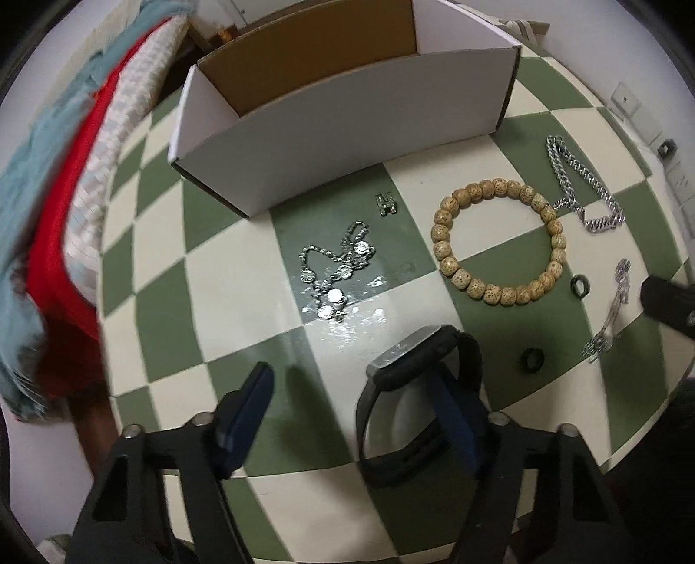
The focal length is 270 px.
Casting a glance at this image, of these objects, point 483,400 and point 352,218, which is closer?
point 483,400

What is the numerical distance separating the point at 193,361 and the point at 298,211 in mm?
122

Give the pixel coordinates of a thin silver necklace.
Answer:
(613,312)

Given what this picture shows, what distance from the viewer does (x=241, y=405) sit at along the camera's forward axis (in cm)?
7.9

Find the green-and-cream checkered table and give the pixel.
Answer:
[217,269]

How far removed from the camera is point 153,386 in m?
0.160

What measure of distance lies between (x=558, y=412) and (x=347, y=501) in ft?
0.424

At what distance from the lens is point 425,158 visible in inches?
5.55

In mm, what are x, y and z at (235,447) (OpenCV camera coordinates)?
(-35, 47, 67)

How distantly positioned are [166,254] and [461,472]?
0.825 ft

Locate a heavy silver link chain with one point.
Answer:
(582, 191)

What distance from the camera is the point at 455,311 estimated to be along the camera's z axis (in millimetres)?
125

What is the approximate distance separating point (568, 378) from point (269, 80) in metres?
0.292

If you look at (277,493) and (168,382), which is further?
(168,382)

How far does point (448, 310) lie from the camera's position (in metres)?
0.126

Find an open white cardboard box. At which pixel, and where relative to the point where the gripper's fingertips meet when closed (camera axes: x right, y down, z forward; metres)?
(330, 143), offset (-0.009, -0.111, -0.012)

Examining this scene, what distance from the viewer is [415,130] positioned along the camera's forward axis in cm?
12.3

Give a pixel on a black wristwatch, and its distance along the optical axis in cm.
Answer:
(413, 351), 9.5 cm

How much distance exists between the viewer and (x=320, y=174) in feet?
0.460

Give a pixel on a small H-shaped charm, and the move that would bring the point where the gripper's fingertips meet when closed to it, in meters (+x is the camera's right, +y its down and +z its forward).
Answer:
[385, 204], offset (0.020, -0.085, 0.010)

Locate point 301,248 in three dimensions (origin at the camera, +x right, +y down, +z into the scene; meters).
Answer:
(-0.028, -0.026, 0.148)

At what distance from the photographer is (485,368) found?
0.117 m

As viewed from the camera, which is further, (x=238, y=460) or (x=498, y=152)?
(x=498, y=152)
